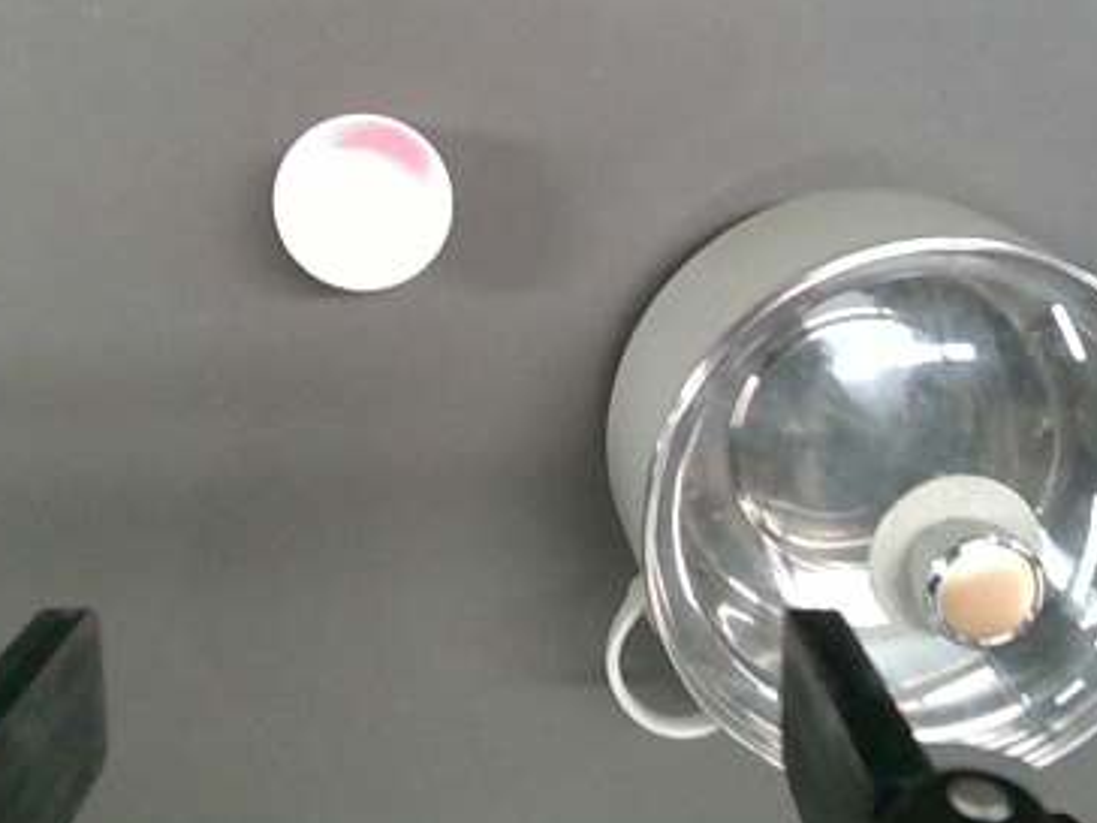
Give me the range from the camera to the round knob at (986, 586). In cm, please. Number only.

42.5

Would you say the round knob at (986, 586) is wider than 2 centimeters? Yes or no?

Yes.

